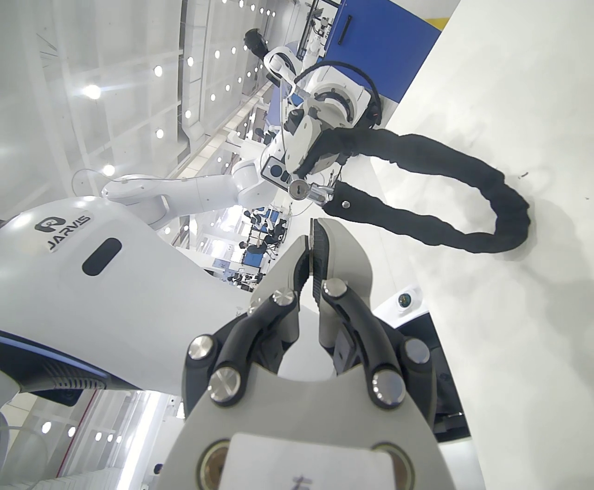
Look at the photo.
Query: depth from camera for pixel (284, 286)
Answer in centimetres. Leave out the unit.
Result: 9
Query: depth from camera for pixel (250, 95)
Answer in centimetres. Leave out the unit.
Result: 577
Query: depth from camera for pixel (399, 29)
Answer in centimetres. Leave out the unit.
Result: 123
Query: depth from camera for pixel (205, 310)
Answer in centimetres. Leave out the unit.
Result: 37
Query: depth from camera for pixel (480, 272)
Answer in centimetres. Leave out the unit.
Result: 27
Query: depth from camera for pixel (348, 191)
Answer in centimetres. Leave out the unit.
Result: 19
